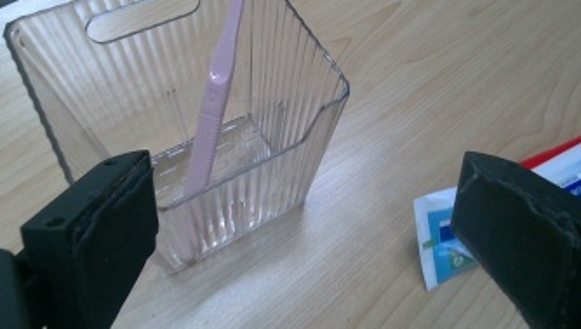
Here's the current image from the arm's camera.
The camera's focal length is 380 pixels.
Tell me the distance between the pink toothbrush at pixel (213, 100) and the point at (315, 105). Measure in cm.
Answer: Around 5.1 centimeters, point to point.
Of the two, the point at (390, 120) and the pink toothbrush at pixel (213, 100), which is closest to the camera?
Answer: The pink toothbrush at pixel (213, 100) sits closer.
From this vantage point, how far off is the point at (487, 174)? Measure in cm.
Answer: About 8.3 centimeters.
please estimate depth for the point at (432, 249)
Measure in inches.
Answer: Looks like 8.5 inches.
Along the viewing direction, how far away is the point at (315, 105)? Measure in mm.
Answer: 184 millimeters or so.
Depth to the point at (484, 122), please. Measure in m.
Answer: Close to 0.287 meters.
